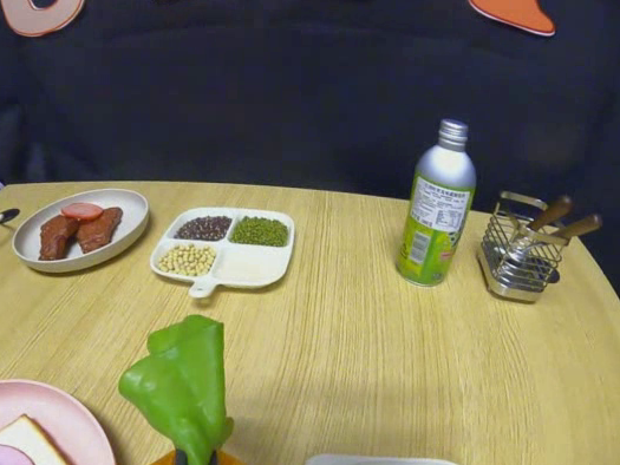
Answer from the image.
What's the distance to the pale wood-grain tabletop near column 436, row 378 from the camera position? (in millimeters) Digits only.

311

How far is point column 176, row 122 from where the picture was taken? (in millimeters) Digits only.

713

Of the two, point column 25, row 281 and point column 108, row 397, which is closest to the camera?

point column 108, row 397

